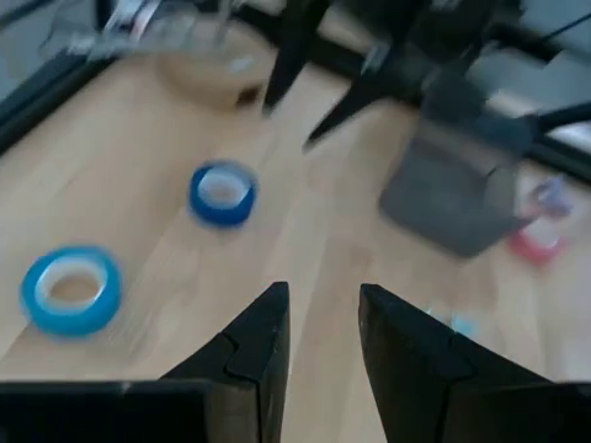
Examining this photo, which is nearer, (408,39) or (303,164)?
(408,39)

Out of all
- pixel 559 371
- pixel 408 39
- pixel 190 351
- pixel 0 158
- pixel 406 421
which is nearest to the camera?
pixel 406 421

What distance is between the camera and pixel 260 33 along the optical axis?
1.866 ft

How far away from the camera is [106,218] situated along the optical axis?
0.337 m

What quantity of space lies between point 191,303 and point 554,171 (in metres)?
0.566

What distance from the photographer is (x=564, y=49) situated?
0.774m

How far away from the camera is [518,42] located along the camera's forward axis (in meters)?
0.783

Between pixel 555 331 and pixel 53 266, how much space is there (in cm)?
46.7

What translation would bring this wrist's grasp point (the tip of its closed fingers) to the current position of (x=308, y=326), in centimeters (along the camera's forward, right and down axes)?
(22.4, 0.3, 6.8)

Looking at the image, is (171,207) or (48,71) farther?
(48,71)

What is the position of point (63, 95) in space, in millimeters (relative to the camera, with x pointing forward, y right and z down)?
(394, -234, -127)

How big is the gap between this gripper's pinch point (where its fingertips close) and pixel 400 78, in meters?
0.176

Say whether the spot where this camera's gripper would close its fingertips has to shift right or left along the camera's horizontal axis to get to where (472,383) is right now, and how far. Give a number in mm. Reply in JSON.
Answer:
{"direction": "right", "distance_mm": 18}

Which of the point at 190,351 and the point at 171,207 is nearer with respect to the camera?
the point at 190,351

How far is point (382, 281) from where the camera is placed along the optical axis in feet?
1.263

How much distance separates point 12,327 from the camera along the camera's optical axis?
0.873 ft

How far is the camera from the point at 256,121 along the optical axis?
472 mm

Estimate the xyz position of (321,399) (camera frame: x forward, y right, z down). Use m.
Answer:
(0.300, 0.020, 0.135)

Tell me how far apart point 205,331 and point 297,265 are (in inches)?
4.12

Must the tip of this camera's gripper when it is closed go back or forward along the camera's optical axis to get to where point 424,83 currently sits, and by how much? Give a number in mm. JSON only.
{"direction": "forward", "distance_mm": 136}

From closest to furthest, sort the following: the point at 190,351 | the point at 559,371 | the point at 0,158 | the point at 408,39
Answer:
the point at 408,39
the point at 190,351
the point at 0,158
the point at 559,371

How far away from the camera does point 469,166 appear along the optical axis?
1.731 ft

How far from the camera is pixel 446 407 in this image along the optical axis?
6.0cm

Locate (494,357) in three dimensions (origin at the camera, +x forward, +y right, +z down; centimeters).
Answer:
(6.6, 3.3, 2.3)

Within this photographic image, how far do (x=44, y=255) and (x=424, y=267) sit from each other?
34.4 centimetres

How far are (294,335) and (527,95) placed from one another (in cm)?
66.7

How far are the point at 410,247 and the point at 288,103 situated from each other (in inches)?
9.33
